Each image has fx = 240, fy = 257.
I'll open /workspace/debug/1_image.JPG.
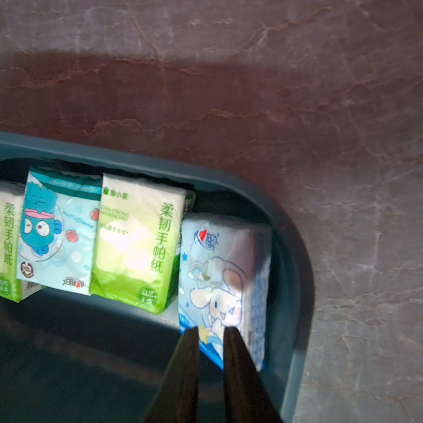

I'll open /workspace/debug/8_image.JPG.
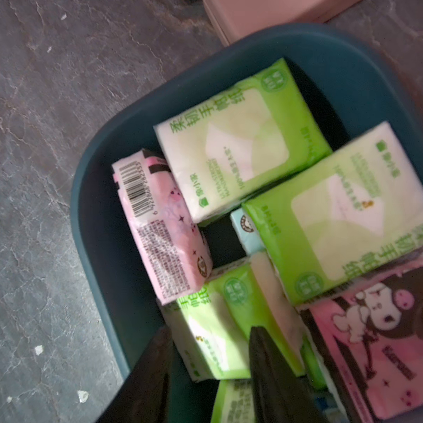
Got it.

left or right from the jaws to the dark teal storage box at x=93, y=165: Left
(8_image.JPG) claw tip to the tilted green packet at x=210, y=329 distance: 0.03 metres
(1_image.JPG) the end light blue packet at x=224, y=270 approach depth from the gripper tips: 0.03 metres
